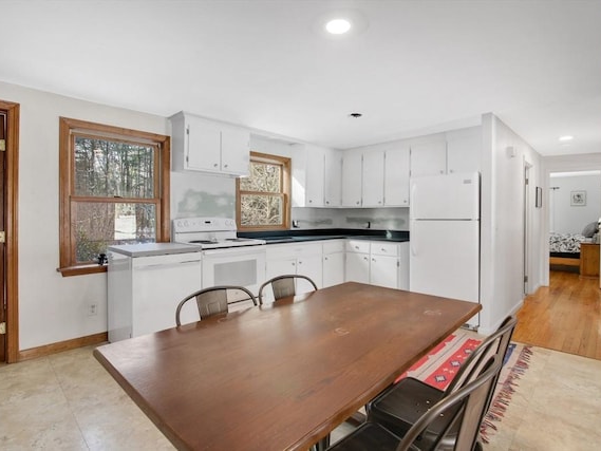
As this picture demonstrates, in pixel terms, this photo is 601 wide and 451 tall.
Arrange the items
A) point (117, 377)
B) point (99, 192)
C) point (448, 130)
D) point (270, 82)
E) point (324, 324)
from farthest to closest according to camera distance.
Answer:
point (448, 130) > point (99, 192) > point (270, 82) > point (324, 324) > point (117, 377)

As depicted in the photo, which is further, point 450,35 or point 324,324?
point 450,35

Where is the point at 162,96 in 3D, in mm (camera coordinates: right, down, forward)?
(-1219, -1137, 3044)

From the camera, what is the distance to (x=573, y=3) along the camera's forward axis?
1.67 metres

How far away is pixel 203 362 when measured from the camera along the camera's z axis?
117 cm

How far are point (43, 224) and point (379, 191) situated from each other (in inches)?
150

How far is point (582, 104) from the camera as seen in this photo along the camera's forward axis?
10.2 ft

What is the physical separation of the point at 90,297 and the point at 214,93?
7.27 ft

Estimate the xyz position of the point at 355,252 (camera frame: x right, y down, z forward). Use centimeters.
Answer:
(76, 38, 469)

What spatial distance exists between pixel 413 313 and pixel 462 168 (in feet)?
9.29

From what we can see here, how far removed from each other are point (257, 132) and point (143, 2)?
2511 millimetres

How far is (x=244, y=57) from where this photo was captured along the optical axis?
2.31m

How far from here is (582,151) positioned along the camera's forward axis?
5332 mm

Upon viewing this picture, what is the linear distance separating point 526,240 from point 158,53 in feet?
16.9

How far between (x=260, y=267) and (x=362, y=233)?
214cm

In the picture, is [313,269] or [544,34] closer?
[544,34]

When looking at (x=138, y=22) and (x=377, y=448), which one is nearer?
(x=377, y=448)

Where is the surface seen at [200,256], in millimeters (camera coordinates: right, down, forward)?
(-942, 288, 3236)

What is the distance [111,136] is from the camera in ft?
11.1

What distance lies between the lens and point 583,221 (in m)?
8.40

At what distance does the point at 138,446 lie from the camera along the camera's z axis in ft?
6.05

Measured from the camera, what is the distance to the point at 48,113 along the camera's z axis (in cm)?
302

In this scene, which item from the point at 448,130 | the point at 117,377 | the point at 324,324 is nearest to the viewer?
the point at 117,377
